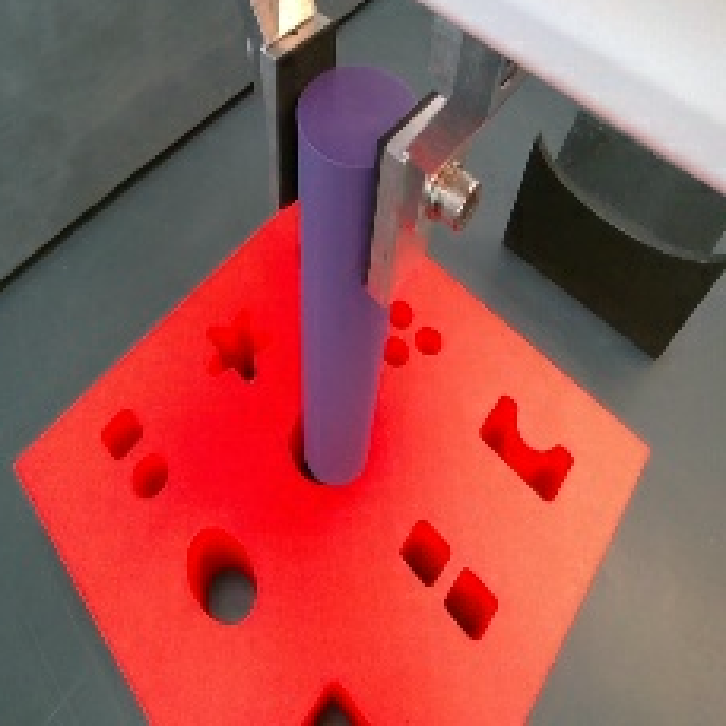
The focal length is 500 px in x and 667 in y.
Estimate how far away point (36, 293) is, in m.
0.361
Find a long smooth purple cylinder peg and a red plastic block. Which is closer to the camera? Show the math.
Long smooth purple cylinder peg: at (343, 115), depth ≈ 12.9 cm
Red plastic block: at (442, 588), depth ≈ 21.7 cm
Depths: 12.9 < 21.7
Answer: long smooth purple cylinder peg
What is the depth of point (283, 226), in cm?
31.6
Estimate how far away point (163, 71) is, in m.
0.415
